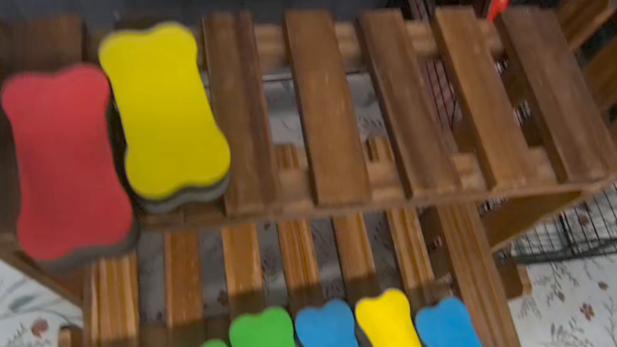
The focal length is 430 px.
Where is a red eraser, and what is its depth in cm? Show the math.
Pixel: (63, 163)
Edges: (19, 171), (112, 155)
Size in the image = √((112 - 19)² + (171 - 155)²) = 94 px
Physical size ≈ 3.1 cm
Depth = focal length · physical size / size in the image = 430 · 3.1 / 94 = 14.2 cm
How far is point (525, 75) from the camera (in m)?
0.226
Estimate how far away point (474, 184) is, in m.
0.205
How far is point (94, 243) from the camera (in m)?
0.143
